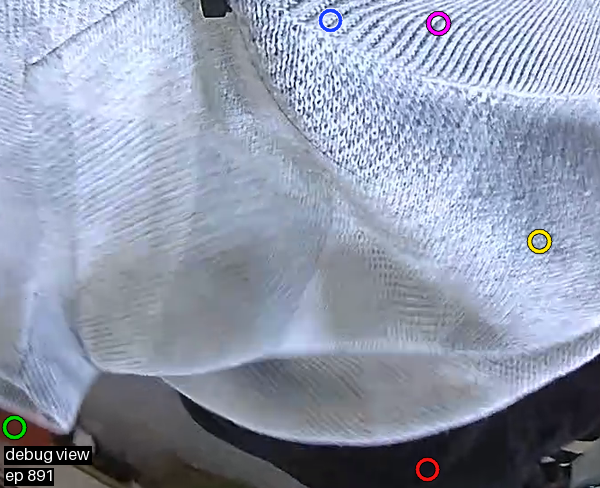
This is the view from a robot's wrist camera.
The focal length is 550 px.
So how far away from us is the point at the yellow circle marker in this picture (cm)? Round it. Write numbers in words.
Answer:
Twelve centimetres
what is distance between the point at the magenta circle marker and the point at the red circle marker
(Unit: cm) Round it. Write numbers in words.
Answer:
Twenty-eight centimetres
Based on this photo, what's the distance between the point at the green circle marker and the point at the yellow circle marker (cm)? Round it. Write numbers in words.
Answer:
Two hundred twenty centimetres
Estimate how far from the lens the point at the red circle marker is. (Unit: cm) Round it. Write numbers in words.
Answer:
Thirty centimetres
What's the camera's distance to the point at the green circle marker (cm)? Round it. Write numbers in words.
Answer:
One hundred eighty-five centimetres
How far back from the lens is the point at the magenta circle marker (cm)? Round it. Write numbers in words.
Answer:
Nine centimetres
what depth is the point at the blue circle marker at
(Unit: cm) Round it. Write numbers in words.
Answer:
Nine centimetres
